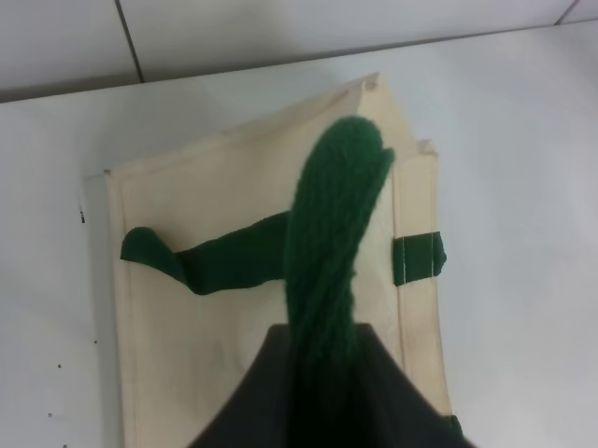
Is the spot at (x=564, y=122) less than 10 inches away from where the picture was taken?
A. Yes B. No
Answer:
B.
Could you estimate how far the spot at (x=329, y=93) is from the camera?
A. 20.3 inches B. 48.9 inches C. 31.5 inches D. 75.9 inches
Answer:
A.
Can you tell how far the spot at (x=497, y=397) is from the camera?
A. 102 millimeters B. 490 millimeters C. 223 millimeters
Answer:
B.
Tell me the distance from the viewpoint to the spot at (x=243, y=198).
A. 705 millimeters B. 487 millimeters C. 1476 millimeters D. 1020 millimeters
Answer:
B.
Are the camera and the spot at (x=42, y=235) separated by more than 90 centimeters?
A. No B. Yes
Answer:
A.
